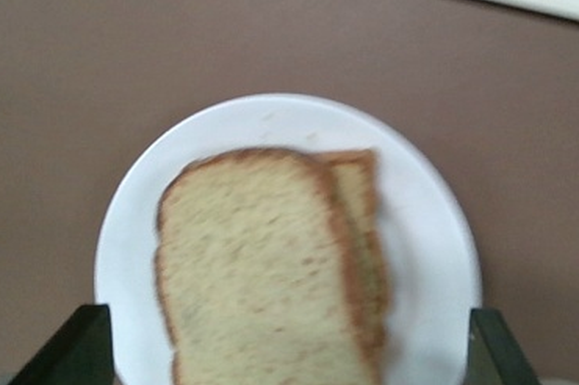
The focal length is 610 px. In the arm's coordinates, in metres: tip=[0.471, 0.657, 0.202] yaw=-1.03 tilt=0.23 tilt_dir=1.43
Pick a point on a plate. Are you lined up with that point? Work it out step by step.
Plate: pixel (431, 255)
Going straight down, the gripper lands at: (368, 222)
Error right in the image ≈ 0.033 m
Error up in the image ≈ -0.020 m
Image right, in the arm's axes = (cos(yaw), sin(yaw)) = (cos(-1.03), sin(-1.03)) = (0.515, -0.857)
Image up, in the arm's axes = (-sin(yaw), cos(yaw)) = (0.857, 0.515)
Move = error right × image right + error up × image up = 0.033 × (0.515, -0.857) + (-0.020) × (0.857, 0.515) = (0.000, -0.039) m
New position = tip + move = (0.471, 0.657) + (0.000, -0.039) = (0.471, 0.618) m
Length of the move = √(0.000² + (-0.039)²) = 0.039 m
Lined up (within 0.02 m)? 0.039 ≥ 0.02, so no
